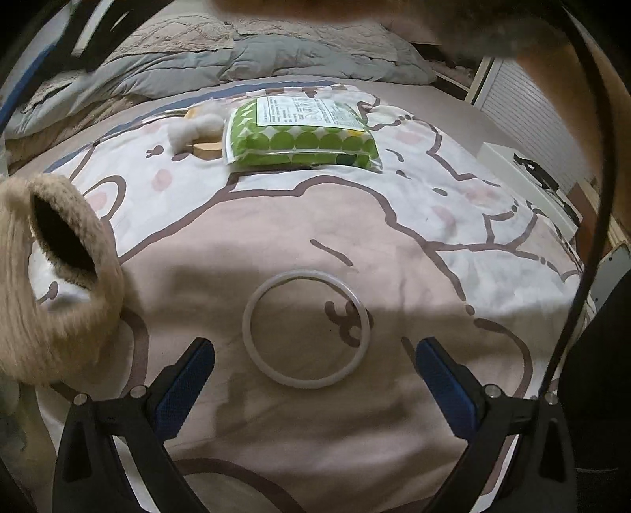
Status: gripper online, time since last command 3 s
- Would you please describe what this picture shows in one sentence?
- A gripper with two dark jaws is held over a bed with a cartoon-print cover, on which lie a pale ring, a green packet and a fuzzy beige item.
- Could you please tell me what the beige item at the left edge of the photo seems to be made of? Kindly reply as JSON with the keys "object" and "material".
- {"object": "beige item at the left edge", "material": "soft, fuzzy fabric"}
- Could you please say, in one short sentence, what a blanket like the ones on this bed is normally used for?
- It is normally used to keep a person warm while they sleep or rest.
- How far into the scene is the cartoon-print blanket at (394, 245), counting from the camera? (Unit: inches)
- 8 inches
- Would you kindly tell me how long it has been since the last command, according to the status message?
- 3 seconds
